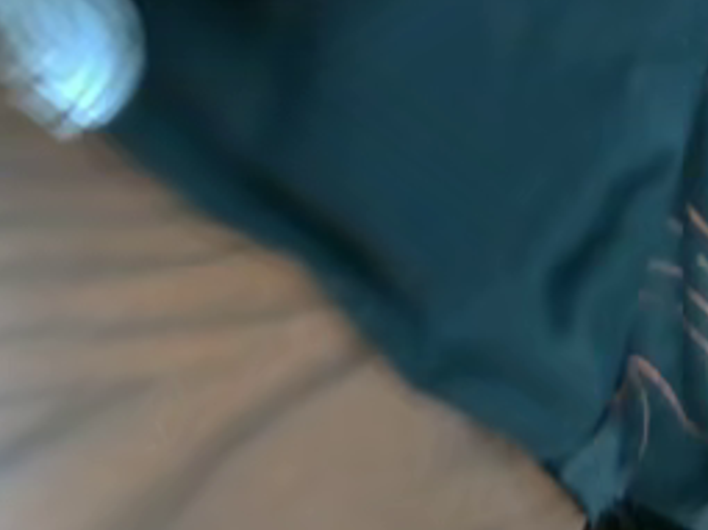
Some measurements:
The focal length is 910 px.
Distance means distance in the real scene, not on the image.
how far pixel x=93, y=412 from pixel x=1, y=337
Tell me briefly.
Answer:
Looks like 2.3 cm.
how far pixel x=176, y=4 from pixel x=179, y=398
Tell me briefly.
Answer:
Looks like 6.7 cm.
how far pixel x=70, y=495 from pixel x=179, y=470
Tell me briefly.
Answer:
Looks like 2.2 cm.
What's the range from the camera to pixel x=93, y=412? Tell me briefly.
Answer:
About 14.0 cm from the camera.
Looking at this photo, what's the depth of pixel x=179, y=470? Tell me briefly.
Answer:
Roughly 16.0 cm from the viewpoint.
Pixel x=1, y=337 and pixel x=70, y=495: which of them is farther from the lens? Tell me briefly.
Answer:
It would be pixel x=70, y=495.
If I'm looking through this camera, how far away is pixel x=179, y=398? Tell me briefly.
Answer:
About 15.2 cm from the camera.
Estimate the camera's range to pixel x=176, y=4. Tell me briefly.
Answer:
12.0 cm, roughly.
